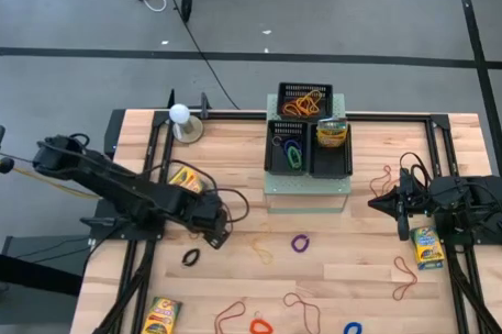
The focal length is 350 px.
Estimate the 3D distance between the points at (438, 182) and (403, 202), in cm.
11.5
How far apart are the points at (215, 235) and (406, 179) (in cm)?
50.2
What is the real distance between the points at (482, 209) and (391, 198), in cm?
19.8
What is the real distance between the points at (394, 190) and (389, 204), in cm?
3.7
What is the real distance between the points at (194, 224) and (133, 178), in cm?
17.9
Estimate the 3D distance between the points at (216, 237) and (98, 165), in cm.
34.6
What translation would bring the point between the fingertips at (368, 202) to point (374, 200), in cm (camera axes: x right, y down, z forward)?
1.2, -0.6, -0.8
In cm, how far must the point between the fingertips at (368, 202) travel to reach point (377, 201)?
2.2
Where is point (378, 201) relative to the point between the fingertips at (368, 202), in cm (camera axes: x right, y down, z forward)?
2.3, -0.3, -0.6
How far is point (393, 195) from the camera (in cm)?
84.5
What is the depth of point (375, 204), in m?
0.857
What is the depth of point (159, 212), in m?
0.789
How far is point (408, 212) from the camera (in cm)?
82.3
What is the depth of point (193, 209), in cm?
82.6
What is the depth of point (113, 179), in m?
0.715
